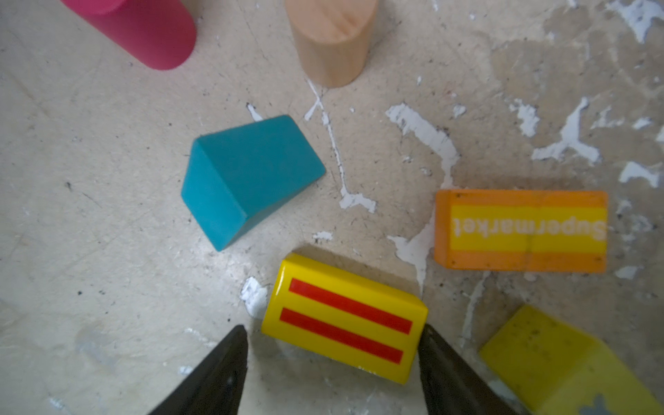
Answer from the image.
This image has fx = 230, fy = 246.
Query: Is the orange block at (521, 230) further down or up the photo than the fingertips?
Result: Up
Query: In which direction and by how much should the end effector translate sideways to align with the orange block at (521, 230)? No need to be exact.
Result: Right by 72 mm
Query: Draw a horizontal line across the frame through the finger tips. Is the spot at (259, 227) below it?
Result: No
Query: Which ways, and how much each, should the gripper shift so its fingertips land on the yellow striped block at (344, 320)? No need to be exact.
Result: Right by 6 mm, up by 11 mm, back by 0 mm
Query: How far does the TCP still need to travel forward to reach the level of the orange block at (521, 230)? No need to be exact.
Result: 11 mm
